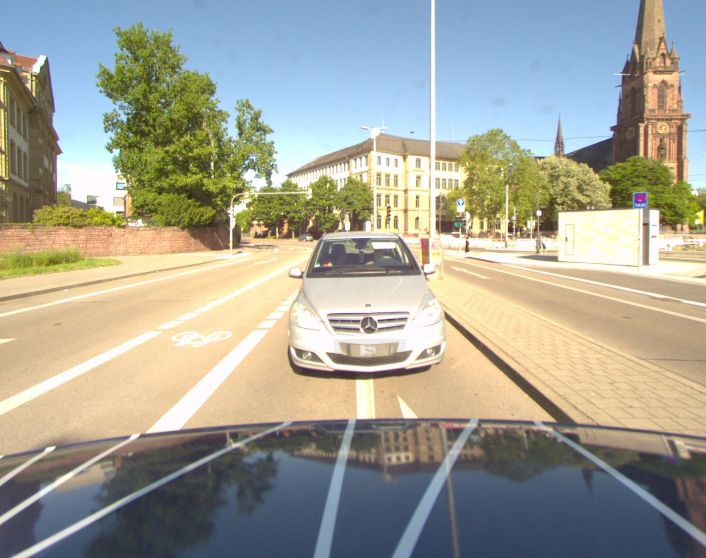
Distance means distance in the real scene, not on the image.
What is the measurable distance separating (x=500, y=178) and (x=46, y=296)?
6305 cm

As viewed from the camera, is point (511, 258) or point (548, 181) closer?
point (511, 258)

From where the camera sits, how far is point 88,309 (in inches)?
358

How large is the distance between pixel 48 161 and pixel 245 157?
32254mm

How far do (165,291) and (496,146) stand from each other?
62785mm

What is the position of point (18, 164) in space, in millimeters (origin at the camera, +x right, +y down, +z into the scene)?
(-31758, -10892, 33221)

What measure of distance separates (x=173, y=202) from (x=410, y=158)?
191 ft

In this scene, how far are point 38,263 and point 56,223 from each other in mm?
8949

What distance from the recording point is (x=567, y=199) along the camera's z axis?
205 ft

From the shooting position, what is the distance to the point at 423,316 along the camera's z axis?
3949 mm

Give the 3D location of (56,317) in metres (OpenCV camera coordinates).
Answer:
(-6.66, 0.84, 8.28)

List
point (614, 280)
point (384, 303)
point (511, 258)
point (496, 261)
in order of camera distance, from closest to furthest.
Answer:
point (384, 303), point (614, 280), point (496, 261), point (511, 258)

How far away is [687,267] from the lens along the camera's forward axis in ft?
58.2

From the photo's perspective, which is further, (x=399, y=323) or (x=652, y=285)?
(x=652, y=285)

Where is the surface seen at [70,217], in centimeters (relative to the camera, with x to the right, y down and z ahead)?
(-1846, -407, 2333)

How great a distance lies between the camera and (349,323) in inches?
147

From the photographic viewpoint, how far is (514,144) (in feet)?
202

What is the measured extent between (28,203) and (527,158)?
6786 centimetres

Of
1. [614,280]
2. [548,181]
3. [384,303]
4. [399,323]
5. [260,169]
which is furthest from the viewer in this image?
[548,181]

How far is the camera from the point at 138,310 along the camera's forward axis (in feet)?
28.9

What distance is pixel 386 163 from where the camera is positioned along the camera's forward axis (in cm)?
7574

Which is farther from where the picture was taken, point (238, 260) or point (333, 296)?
point (238, 260)

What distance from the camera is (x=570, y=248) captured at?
1952 cm
